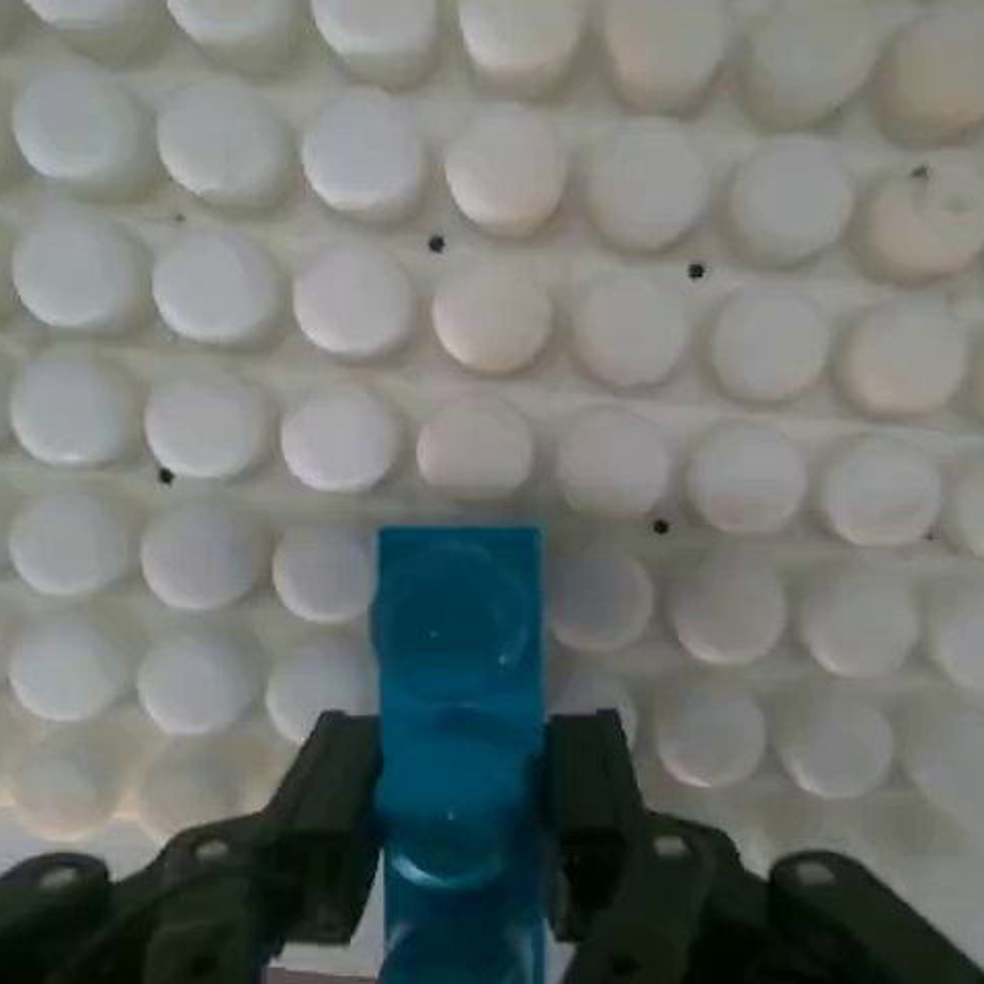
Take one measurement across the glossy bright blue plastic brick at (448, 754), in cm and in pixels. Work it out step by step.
True span ≈ 2.6 cm
Edges: (381, 755), (541, 753)
Apparent span = √((541 − 381)² + (755 − 753)²) = 160 px
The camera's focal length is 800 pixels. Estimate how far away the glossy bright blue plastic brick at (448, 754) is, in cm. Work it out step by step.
Distance from the camera = focal length × true span / apparent span = 800 × 2.6 / 160 = 13.0 cm
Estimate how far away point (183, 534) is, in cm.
18.4
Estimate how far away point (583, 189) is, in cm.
17.7
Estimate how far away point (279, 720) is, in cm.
19.0
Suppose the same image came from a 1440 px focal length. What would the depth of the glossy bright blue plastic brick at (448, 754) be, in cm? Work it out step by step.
Distance from the camera = focal length × true span / apparent span = 1440 × 2.6 / 160 = 23.4 cm
